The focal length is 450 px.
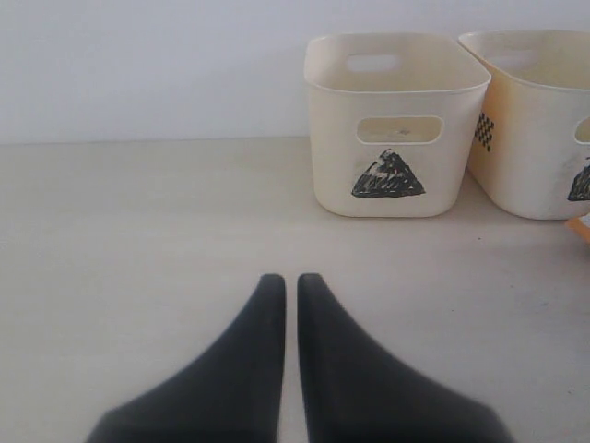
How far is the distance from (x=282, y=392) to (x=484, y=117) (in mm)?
355

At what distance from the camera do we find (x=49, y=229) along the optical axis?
1.614ft

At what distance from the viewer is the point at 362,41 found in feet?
2.002

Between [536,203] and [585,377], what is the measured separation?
8.18 inches

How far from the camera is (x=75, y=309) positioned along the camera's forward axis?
385mm

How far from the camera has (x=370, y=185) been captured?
18.10 inches

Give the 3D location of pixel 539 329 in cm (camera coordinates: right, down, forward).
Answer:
(19.0, 9.9, 35.4)

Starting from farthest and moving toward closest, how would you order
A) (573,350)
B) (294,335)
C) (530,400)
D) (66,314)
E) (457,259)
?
1. (457,259)
2. (66,314)
3. (573,350)
4. (530,400)
5. (294,335)

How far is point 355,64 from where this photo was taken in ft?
2.076

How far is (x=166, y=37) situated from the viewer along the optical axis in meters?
0.618

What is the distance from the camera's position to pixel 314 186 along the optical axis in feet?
1.666

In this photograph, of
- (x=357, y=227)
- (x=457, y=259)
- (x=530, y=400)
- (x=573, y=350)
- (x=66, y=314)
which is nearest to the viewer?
(x=530, y=400)

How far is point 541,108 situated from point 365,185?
0.174 meters

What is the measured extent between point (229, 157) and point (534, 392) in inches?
18.06

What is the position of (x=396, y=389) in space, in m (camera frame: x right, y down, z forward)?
(0.014, 0.026, 0.064)

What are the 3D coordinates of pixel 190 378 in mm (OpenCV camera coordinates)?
(-15, 26, 68)

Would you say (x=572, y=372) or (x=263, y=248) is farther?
(x=263, y=248)

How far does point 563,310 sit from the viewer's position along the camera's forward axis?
370mm

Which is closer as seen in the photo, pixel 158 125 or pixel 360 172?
pixel 360 172

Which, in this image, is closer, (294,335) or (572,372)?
(294,335)

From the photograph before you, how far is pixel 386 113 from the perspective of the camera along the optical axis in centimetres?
41.1

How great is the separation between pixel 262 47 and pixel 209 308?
1.277 ft

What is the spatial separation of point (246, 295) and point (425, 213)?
21.3 cm
